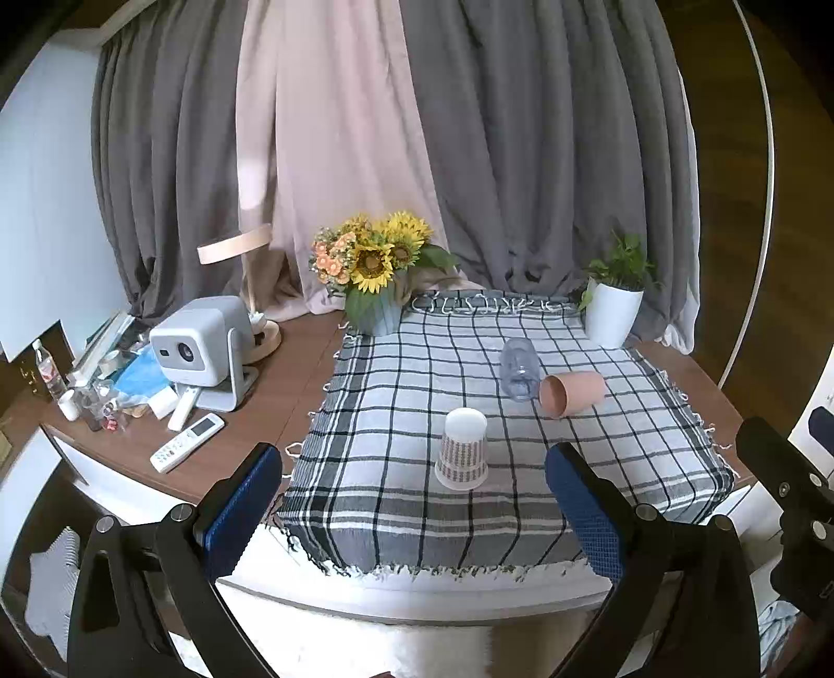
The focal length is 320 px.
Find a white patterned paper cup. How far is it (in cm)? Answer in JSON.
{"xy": [463, 450], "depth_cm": 36.0}
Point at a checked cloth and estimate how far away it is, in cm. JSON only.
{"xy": [396, 407], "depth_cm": 53.2}
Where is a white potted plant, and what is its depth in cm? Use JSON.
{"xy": [615, 308], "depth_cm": 60.4}
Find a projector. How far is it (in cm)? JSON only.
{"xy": [201, 350], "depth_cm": 43.9}
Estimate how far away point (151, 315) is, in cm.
83.0
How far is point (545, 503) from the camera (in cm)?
35.6
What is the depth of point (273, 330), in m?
0.734
